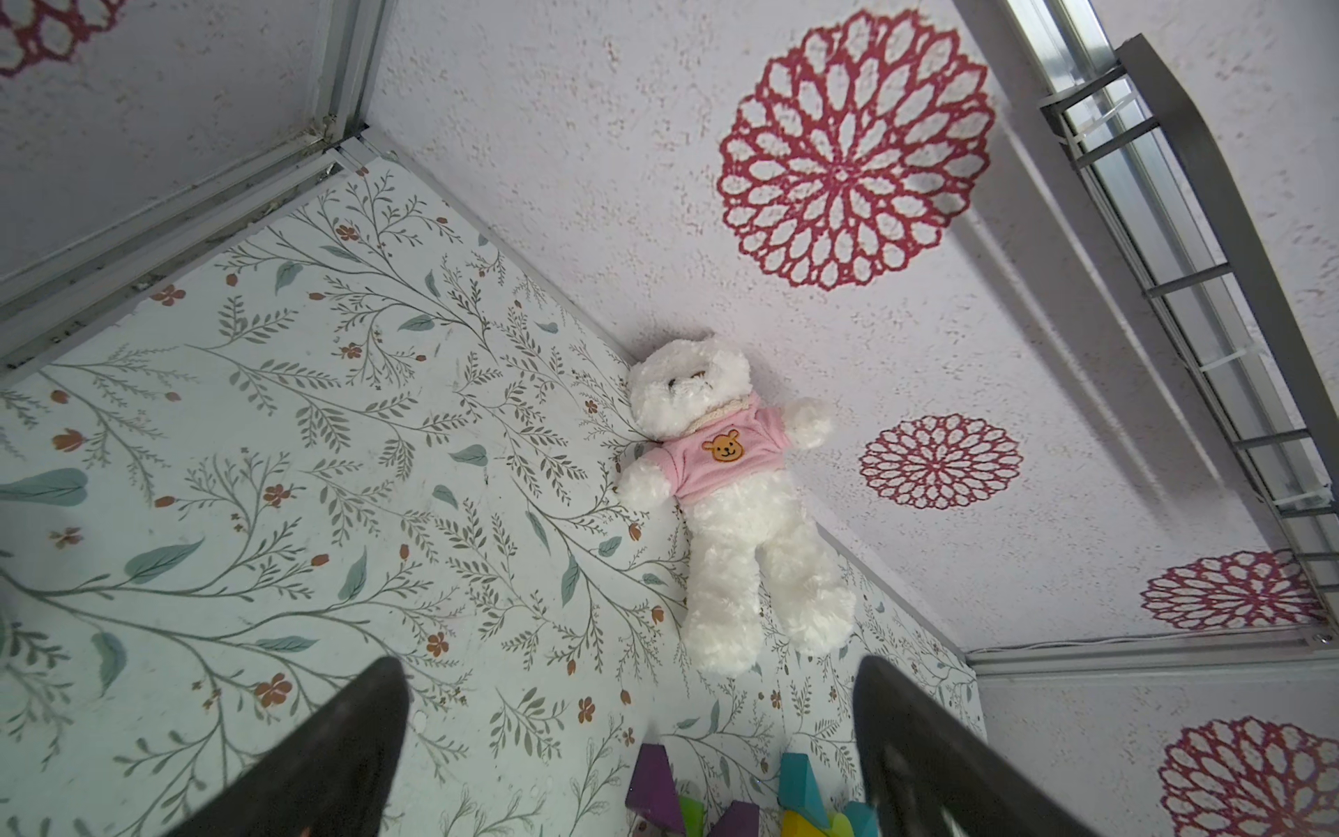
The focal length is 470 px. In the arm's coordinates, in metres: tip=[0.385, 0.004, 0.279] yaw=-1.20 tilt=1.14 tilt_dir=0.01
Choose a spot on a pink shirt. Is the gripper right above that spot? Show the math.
Pink shirt: pixel (723, 468)
Spot straight below the gripper: (364, 706)
Error right in the picture ~ 0.248 m
Error up in the picture ~ 0.186 m
Picture right, in the arm's axes = (cos(yaw), sin(yaw)) = (cos(-1.20), sin(-1.20)) = (0.362, -0.932)
Picture up, in the arm's axes = (-sin(yaw), cos(yaw)) = (0.932, 0.362)
Move = error right * picture right + error up * picture up = 0.248 * (0.362, -0.932) + 0.186 * (0.932, 0.362) = (0.263, -0.164) m
Goal = tip + move = (0.385, 0.004) + (0.263, -0.164) = (0.648, -0.160) m
Length of the move = sqrt(0.263**2 + (-0.164)**2) = 0.310 m
Lined up (within 0.02 m)? 0.310 >= 0.02, so no
